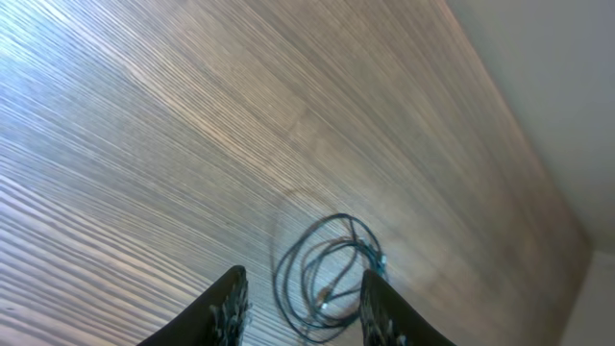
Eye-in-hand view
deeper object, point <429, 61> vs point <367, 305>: point <429, 61>
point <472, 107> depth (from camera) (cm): 52.7
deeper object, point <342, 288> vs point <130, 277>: point <342, 288>
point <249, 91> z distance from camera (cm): 33.5
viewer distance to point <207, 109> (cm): 31.5
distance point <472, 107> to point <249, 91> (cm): 39.3
